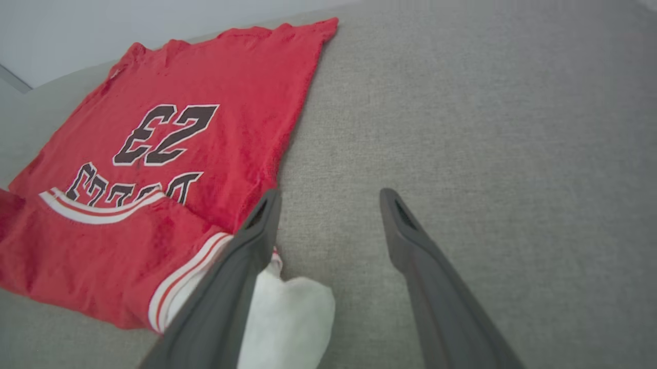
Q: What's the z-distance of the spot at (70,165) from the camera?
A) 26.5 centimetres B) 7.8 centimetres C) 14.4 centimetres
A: A
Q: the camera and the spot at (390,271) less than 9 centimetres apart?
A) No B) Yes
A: A
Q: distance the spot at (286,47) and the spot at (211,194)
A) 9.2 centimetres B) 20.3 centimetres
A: B
